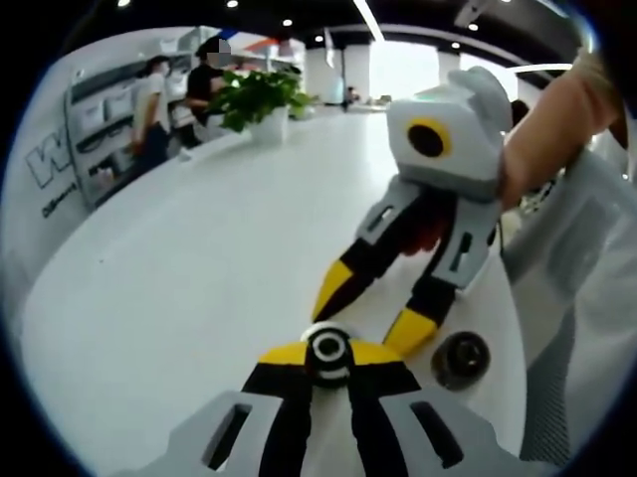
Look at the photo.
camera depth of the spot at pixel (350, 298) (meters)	0.152
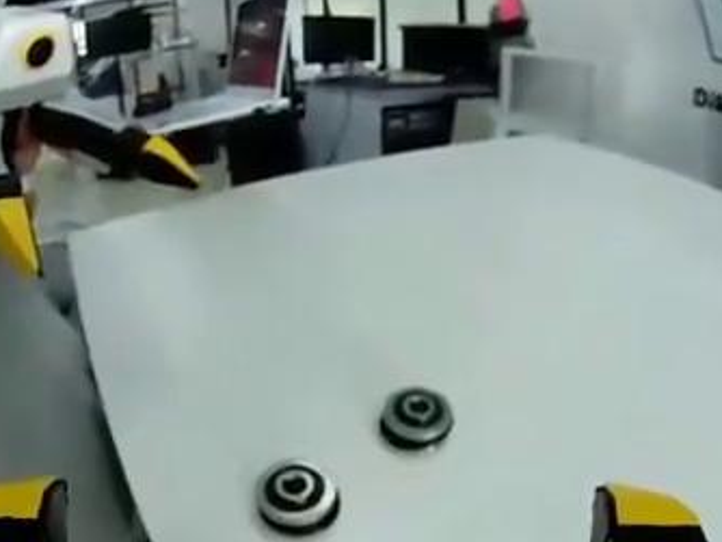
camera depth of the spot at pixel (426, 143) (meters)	2.338
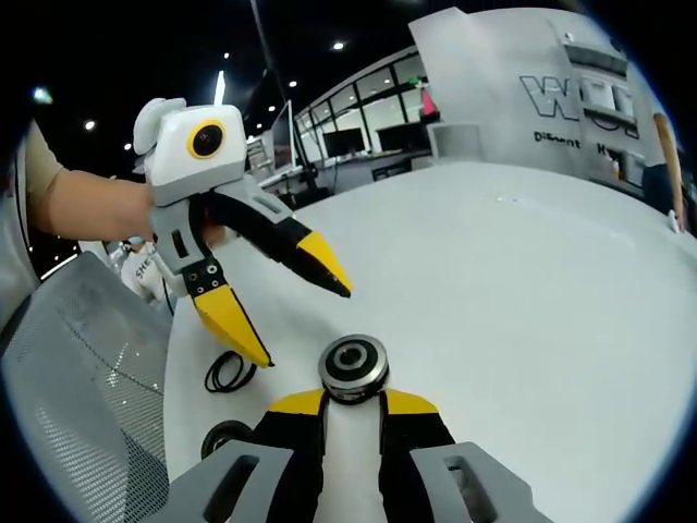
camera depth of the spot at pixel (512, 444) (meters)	0.072
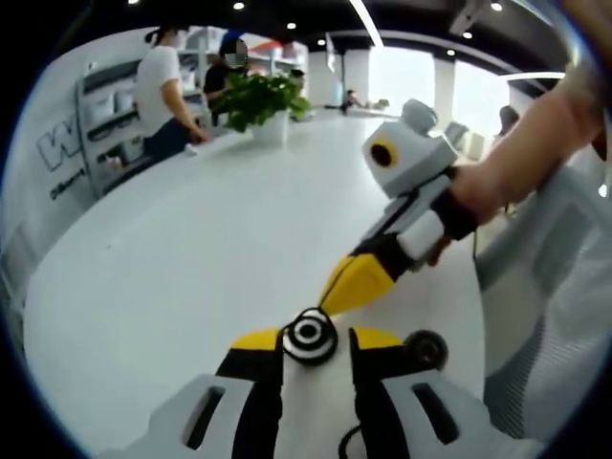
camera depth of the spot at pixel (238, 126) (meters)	0.627
